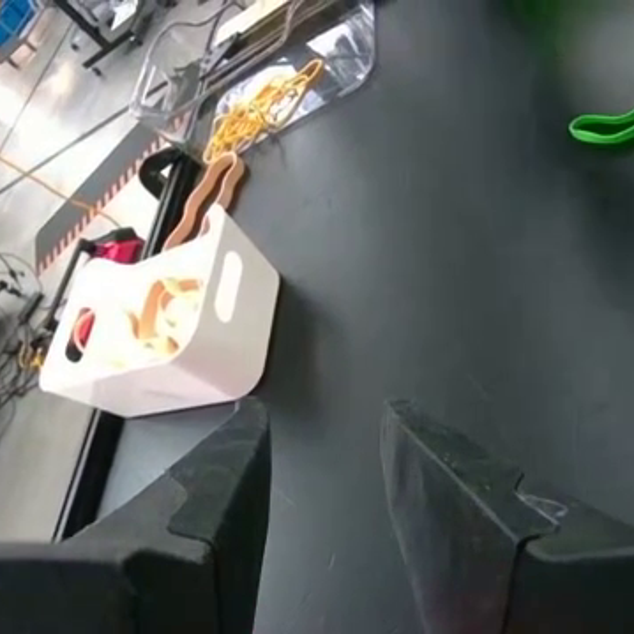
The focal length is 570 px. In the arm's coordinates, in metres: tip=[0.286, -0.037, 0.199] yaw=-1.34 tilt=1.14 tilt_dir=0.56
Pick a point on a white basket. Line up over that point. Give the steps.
White basket: at (212, 371)
Going straight down, the gripper lands at: (585, 622)
Error right in the picture ≈ -0.185 m
Error up in the picture ≈ 0.177 m
Picture right, in the arm's axes = (cos(yaw), sin(yaw)) = (cos(-1.34), sin(-1.34)) = (0.229, -0.973)
Picture up, in the arm's axes = (-sin(yaw), cos(yaw)) = (0.973, 0.229)
Move = error right × picture right + error up × picture up = -0.185 × (0.229, -0.973) + 0.177 × (0.973, 0.229) = (0.130, 0.221) m
New position = tip + move = (0.286, -0.037) + (0.130, 0.221) = (0.416, 0.184) m
Length of the move = √(0.130² + 0.221²) = 0.256 m
Already lined up (within 0.02 m)? 0.256 ≥ 0.02, so no
